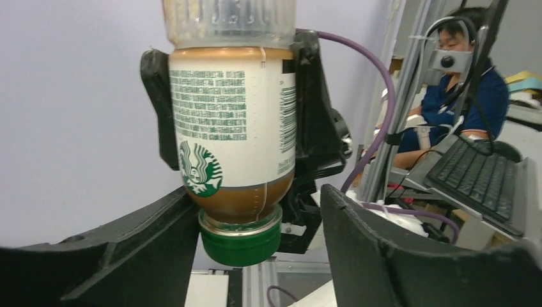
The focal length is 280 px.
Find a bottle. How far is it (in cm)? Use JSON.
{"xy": [232, 73], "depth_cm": 9.2}
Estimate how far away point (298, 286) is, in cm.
69.9
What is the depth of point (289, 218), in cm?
27.4
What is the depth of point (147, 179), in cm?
64.6
